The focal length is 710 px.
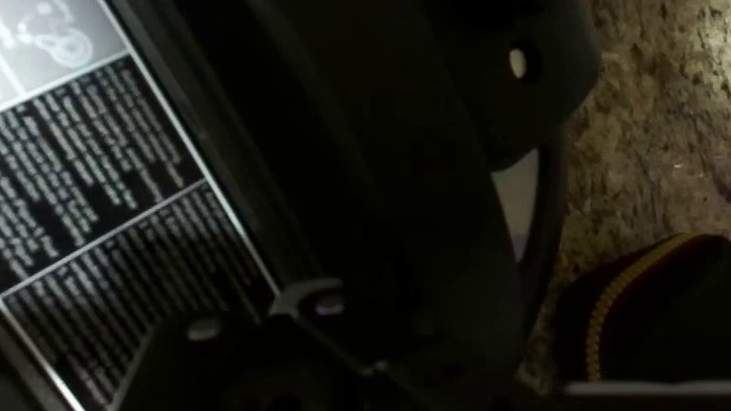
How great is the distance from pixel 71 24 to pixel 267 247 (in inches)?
2.09

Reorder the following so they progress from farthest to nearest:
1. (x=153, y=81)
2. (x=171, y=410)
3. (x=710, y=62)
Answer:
(x=710, y=62) > (x=153, y=81) > (x=171, y=410)

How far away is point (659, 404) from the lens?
9.1cm

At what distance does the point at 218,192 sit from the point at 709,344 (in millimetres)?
200

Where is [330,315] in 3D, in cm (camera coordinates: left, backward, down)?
(0.5, -11.5, 1.7)

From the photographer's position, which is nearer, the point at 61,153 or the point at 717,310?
the point at 61,153

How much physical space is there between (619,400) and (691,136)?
0.909 feet

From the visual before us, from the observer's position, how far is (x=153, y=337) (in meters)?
0.112

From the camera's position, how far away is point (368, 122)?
0.121 meters

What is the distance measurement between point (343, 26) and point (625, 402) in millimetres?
74

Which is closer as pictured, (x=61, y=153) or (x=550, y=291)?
(x=61, y=153)

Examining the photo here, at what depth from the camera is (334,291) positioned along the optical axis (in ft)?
0.395

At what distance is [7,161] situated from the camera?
13.6 centimetres

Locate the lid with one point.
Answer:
(301, 59)

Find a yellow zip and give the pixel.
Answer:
(600, 317)

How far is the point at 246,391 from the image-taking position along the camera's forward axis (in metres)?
0.111

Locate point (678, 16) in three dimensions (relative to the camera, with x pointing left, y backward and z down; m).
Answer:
(-0.154, -0.327, -0.093)

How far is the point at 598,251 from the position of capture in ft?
0.964

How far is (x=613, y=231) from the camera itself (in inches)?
11.76
